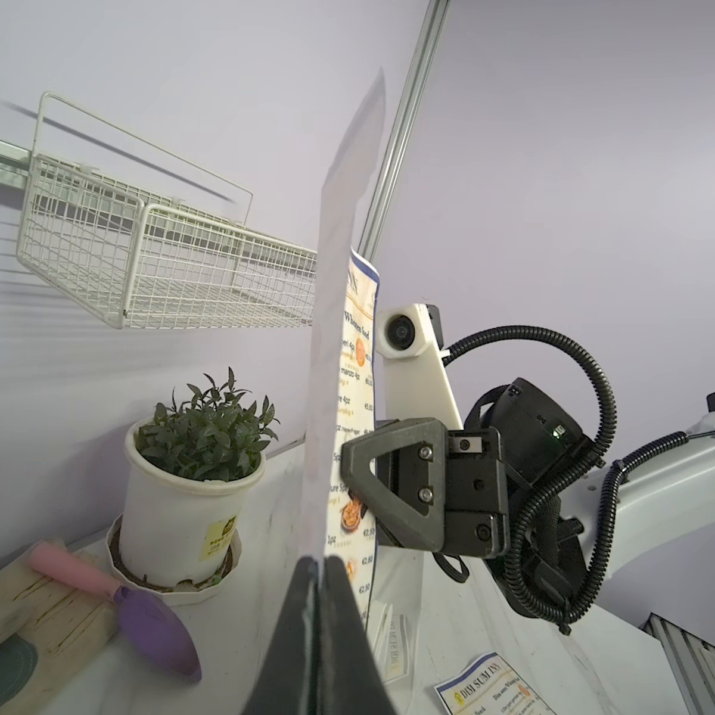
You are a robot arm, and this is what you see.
Prompt: If arms enter from the left and right edges of the photo and the nearer arm always does the grasp, should the left arm take the pink-purple trowel?
Response: Yes

Prompt: Would a person facing the camera need to reach to their left to get the potted plant?
Response: No

Prompt: In an upside-down mirrored copy of this picture, flipped only top to bottom, which half holds the potted plant: left or right?
Response: Left

